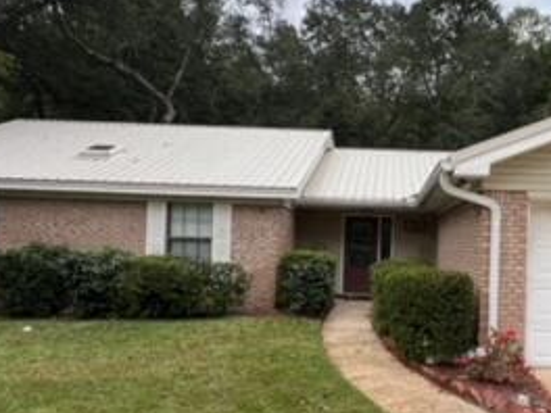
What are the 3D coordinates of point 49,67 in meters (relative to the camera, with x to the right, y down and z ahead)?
(-7.79, -4.97, 24.57)

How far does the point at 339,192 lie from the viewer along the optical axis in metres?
13.9

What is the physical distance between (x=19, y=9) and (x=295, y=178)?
14.8 m

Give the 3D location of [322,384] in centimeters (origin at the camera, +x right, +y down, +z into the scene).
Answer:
(52, 187, 639)

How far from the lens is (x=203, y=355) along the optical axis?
7.90m

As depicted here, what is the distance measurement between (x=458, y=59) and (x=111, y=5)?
1515 cm

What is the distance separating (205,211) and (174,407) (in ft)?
22.7

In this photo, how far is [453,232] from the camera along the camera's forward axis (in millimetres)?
10118

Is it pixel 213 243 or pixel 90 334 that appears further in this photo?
pixel 213 243

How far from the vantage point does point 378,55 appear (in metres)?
29.2

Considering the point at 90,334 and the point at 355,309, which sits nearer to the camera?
the point at 90,334

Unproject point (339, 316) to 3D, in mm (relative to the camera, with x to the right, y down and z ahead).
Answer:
(1257, 2069, 11488)

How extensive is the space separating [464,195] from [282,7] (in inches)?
947

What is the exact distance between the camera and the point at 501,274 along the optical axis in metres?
7.28

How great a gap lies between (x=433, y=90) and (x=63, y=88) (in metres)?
15.3

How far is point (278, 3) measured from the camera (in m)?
29.3

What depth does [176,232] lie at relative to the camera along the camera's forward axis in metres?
12.7

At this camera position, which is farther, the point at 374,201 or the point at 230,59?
the point at 230,59

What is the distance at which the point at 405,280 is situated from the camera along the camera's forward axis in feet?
24.6

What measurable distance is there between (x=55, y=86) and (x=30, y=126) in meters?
7.99

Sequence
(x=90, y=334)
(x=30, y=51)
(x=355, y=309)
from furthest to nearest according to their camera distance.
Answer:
(x=30, y=51), (x=355, y=309), (x=90, y=334)

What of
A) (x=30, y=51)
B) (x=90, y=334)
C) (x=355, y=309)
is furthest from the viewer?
(x=30, y=51)

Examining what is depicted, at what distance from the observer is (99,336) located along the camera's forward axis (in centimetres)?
941
